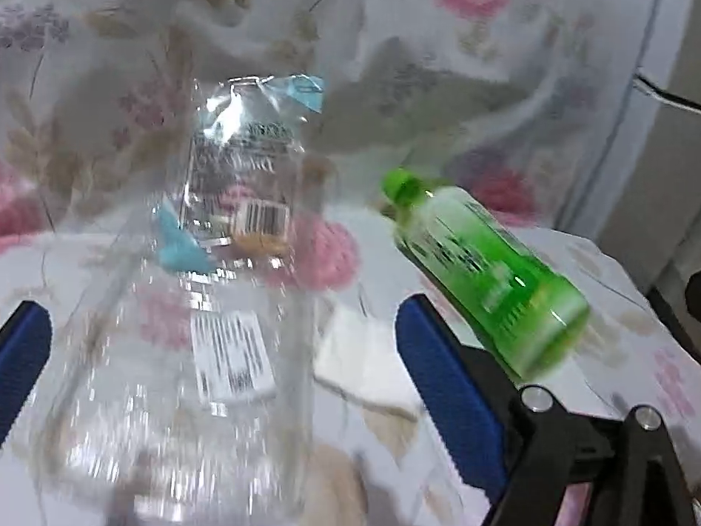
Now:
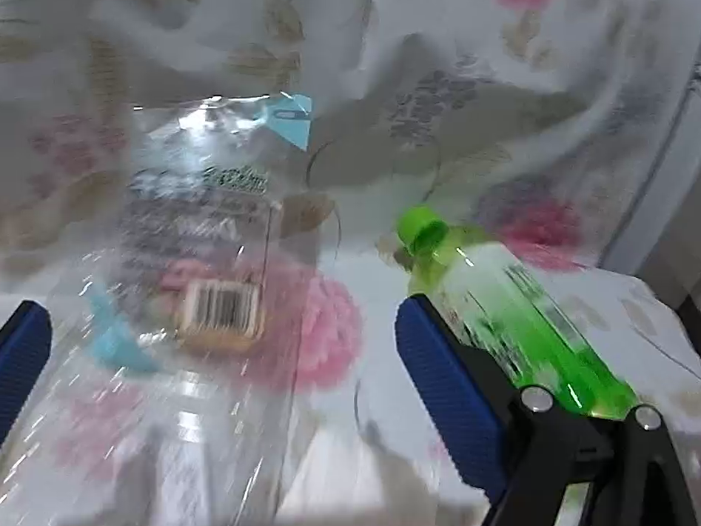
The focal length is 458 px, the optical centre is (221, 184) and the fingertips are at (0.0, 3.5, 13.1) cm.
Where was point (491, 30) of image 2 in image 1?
[451, 35]
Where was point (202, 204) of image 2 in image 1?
[248, 147]
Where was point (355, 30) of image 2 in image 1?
[353, 33]
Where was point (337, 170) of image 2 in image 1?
[337, 139]
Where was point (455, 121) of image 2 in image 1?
[424, 103]
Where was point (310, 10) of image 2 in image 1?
[323, 18]
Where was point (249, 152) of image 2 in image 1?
[281, 111]
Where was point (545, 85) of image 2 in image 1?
[492, 77]
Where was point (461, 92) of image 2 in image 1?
[427, 80]
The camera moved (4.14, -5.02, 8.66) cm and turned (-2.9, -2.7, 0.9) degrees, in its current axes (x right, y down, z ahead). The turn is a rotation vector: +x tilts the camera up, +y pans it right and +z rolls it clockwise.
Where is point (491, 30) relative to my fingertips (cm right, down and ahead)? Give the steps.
Same point in image 1: (451, 35)
Lens distortion: too large to triangulate
Depth by eye ≈ 22.2 cm
Right of the camera ≈ 15.7 cm
Down from the camera ≈ -8.9 cm
From the fingertips = (right, down, depth) − fingertips = (15.7, -8.9, 22.2) − (0.0, 3.5, 13.1) = (15.7, -12.4, 9.1) cm
Between the fingers? no
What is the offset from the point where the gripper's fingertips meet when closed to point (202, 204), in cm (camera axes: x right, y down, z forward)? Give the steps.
Same point in image 1: (248, 147)
Lens distortion: small
With the camera's turn undone = (248, 147) rotated by (2.9, 2.7, -0.9) degrees = (269, 123)
Shift in y = 123 − 204 = -81 px
Pixels from centre = 123 − 184 = -61 px
Depth = (focal length × move down − pixels from centre × move ahead) / shift = (458 × (-5.02) − (-61) × 8.66) / (-81) = (-2299.16 − (-528.26)) / (-81) = -1770.9 / (-81) = 21.9 cm
Right of the camera = (x − centre x) × depth / focal length = (202 − 221) × 21.9 / 458 = -0.9 cm
Down from the camera = (y − centre y) × depth / focal length = (204 − 184) × 21.9 / 458 = 1.0 cm
From the fingertips = (right, down, depth) − fingertips = (-0.9, 1.0, 21.9) − (0.0, 3.5, 13.1) = (-0.9, -2.5, 8.8) cm
Between the fingers? no
